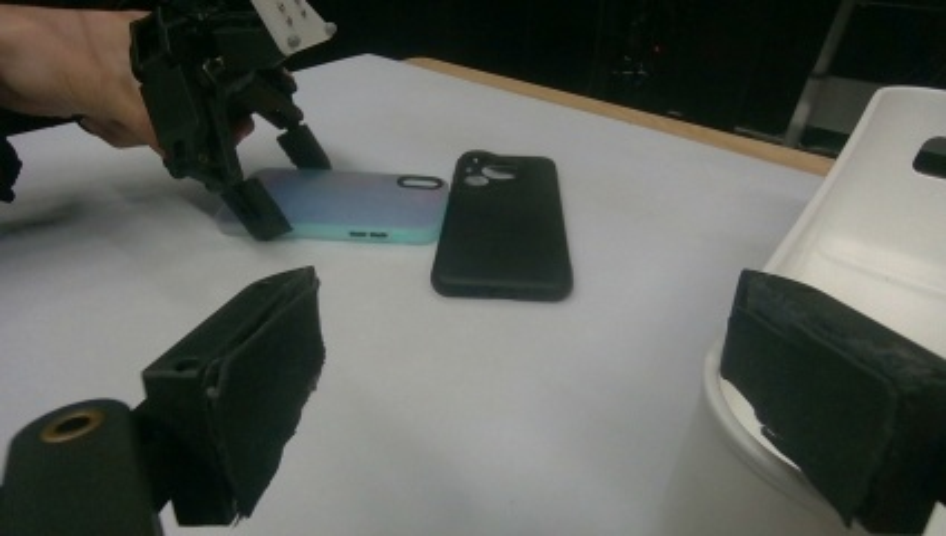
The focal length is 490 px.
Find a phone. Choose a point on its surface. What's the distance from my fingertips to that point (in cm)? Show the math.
Where the fingertips would meet: at (510, 295), depth ≈ 11.2 cm
Phone: at (500, 260), depth ≈ 27.2 cm
Forward = object depth − fingertip depth = 27.2 − 11.2 = 16.0 cm
Right of the fingertips ≈ 0.7 cm
Down from the fingertips ≈ -1.0 cm
Total distance = √(forward² + right² + down²) = √(16.0² + 0.7² + (-1.0)²) = 16.0 cm
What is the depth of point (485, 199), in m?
0.33
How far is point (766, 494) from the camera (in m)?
0.08
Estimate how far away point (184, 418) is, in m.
0.06
